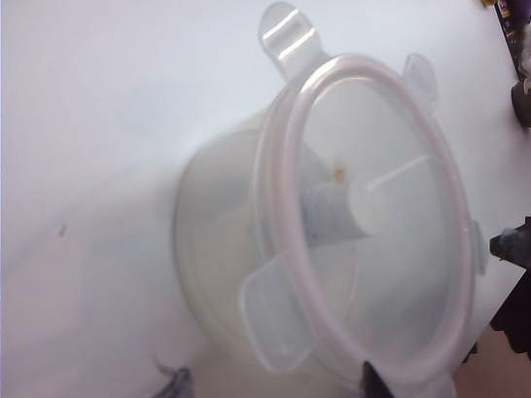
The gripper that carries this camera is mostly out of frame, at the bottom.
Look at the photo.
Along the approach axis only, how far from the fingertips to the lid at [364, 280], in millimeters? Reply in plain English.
The lid at [364, 280] lies ahead of the gripper tips, along the gripper axis, by 140 millimeters.
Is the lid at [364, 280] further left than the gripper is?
No.
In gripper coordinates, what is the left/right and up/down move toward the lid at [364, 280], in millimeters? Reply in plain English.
To line the gripper up with the lid at [364, 280] in its own frame, it should move 34 millimeters to the right and 85 millimeters down.
